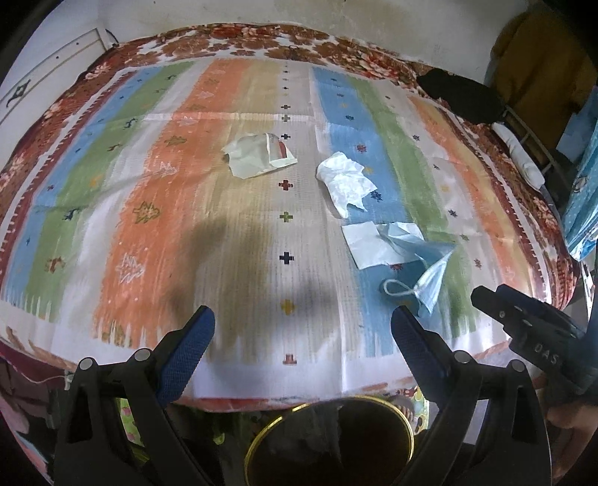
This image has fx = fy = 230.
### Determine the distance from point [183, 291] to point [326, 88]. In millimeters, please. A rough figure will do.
Estimated: 589 mm.

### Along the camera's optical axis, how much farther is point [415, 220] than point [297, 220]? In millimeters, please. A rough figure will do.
Point [415, 220] sits 49 mm further back.

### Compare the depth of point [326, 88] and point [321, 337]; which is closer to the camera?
Closer: point [321, 337]

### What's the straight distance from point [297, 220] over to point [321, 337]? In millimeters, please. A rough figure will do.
Looks like 147 mm.

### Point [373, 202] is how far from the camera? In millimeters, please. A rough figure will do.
The camera is 336 mm from point [373, 202].

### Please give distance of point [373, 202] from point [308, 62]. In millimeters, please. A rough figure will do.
Close to 636 mm.

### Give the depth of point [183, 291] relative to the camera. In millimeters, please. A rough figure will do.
About 219 mm.

